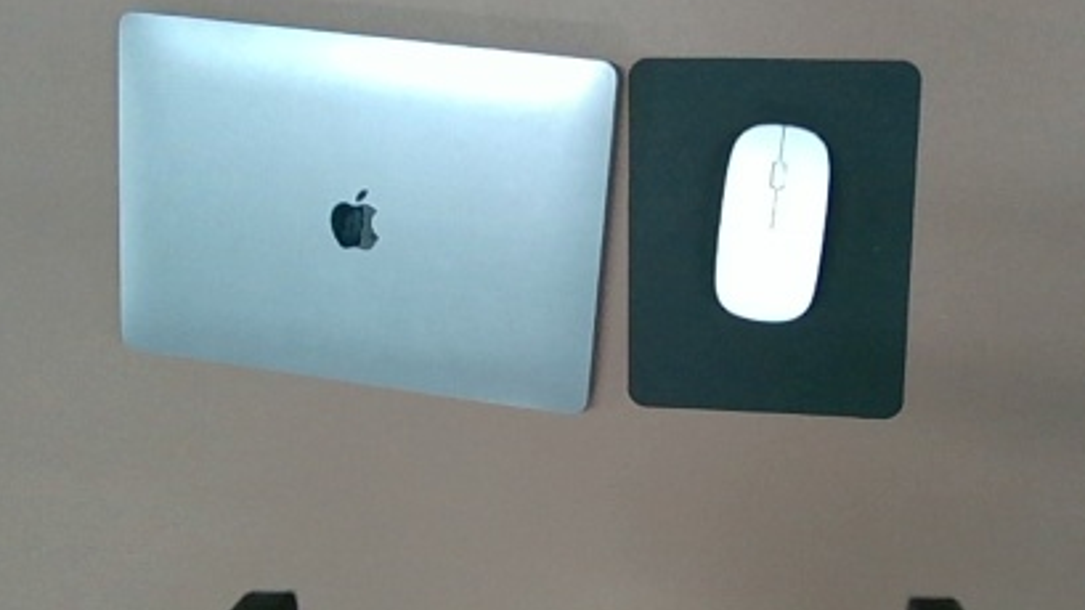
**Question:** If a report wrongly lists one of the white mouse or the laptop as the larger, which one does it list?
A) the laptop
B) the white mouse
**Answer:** B

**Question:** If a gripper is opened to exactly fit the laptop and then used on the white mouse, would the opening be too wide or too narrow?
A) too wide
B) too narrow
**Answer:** A

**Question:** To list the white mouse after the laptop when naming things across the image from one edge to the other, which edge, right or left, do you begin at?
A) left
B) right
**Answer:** A

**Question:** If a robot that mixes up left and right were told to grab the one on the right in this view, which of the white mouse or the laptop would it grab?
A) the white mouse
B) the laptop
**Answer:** B

